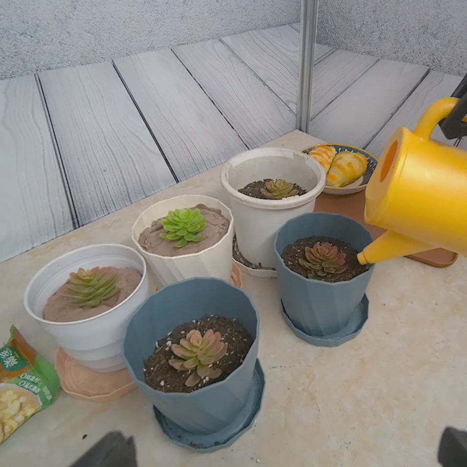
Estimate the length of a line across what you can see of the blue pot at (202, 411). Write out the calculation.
Actual size ≈ 13.4 cm
Edge pixels: (150, 399), (250, 299)
Apparent size = √((250 - 150)² + (399 - 299)²) = 141 px
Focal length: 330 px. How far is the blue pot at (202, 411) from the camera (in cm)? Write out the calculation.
Distance from the camera = focal length × actual size / apparent size = 330 × 13.4 / 141 = 31.4 cm
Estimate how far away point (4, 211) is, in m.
0.560
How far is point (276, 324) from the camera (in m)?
0.489
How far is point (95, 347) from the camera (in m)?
0.375
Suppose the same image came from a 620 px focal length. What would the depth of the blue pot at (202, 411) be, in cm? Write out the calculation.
Distance from the camera = focal length × actual size / apparent size = 620 × 13.4 / 141 = 58.9 cm
